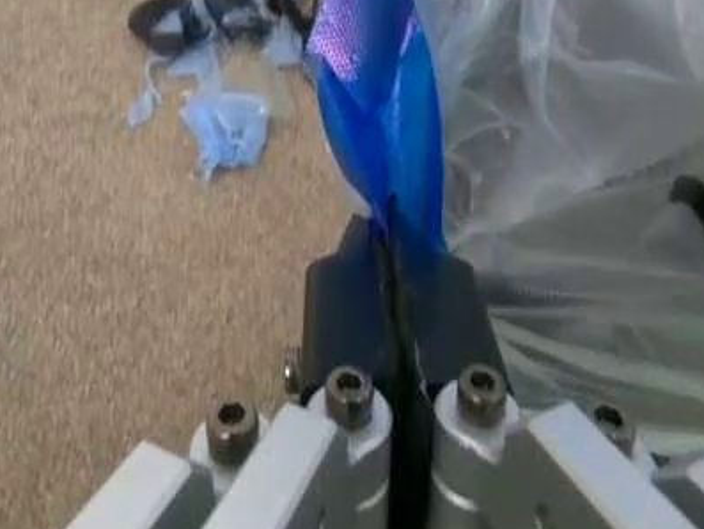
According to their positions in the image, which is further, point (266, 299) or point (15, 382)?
point (266, 299)

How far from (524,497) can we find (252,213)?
0.306 metres

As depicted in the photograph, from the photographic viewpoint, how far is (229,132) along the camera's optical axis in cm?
38.5

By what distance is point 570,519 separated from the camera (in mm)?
71

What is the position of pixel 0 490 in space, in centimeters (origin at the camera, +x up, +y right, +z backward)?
(-8.0, -16.5, -26.5)

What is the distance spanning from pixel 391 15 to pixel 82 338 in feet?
0.829

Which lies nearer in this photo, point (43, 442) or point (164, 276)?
point (43, 442)

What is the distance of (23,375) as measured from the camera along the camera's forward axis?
0.948ft

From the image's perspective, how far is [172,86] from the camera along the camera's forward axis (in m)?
0.394

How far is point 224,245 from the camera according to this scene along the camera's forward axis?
352 millimetres

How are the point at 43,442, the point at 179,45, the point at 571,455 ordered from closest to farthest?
the point at 571,455 → the point at 43,442 → the point at 179,45

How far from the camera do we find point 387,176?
4.86 inches

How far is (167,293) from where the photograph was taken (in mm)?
329

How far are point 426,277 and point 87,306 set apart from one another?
0.258m

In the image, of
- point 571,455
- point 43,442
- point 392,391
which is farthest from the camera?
point 43,442

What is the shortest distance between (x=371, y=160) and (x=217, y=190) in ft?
0.862

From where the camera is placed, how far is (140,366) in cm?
30.7

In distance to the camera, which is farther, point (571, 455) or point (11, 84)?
point (11, 84)

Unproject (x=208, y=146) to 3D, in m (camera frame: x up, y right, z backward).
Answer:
(0.058, -0.095, -0.375)

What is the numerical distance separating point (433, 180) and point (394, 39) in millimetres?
23

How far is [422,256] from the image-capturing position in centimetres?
11.8

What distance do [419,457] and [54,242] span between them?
0.295 meters

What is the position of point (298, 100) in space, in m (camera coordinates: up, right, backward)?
(0.091, -0.039, -0.421)
